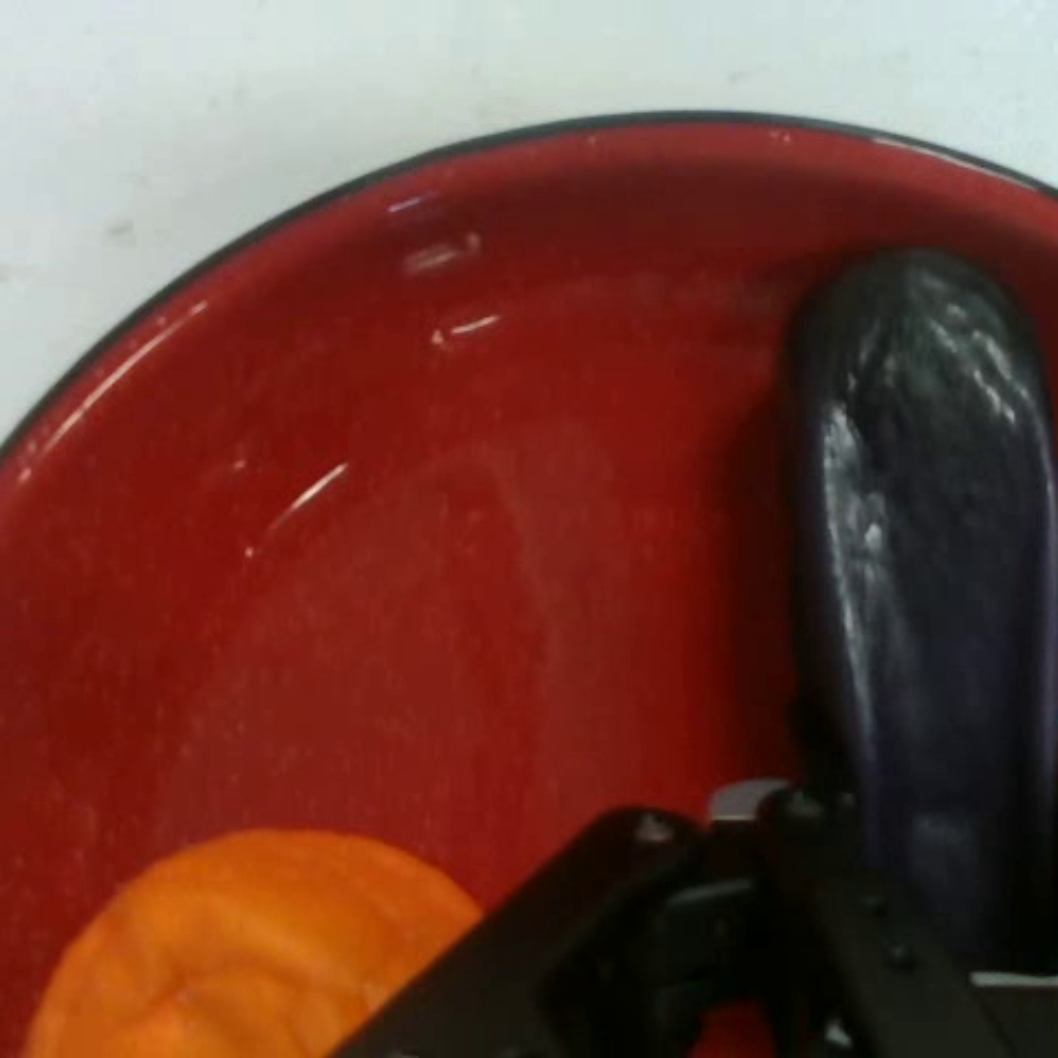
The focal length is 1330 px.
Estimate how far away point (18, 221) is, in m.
0.25
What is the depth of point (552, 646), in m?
0.22
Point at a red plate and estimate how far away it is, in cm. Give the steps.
Position in the image: (395, 534)
Edge pixels: (593, 125), (704, 801)
Apparent size = √((704 − 593)² + (801 − 125)²) = 685 px
True size ≈ 10.8 cm
Distance = focal length × true size ÷ apparent size = 1330 × 10.8 ÷ 685 = 21.0 cm
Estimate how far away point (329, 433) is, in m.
0.23
